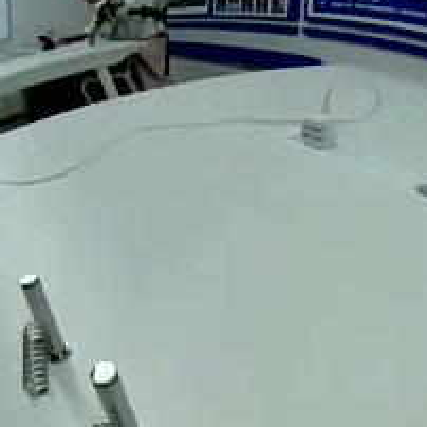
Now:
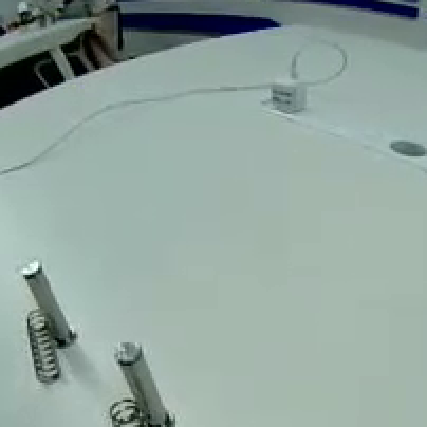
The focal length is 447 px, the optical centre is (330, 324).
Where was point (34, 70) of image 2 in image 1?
[80, 87]
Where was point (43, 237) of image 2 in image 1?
[59, 250]
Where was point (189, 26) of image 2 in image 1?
[235, 58]
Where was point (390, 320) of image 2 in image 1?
[393, 368]
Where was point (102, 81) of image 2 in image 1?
[141, 103]
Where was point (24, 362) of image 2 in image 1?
[16, 372]
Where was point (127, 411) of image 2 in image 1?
out of view
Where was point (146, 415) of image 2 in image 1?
out of view
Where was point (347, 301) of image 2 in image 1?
[351, 344]
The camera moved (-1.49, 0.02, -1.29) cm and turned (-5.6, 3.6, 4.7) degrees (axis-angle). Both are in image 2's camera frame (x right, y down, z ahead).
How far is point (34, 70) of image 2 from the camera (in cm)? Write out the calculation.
Match in image 1: (80, 87)
Lens distortion: too large to triangulate
Depth ~ 165.7 cm
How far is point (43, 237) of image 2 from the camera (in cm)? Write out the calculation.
Match in image 1: (59, 250)
Lens distortion: too large to triangulate
Depth ~ 30.8 cm
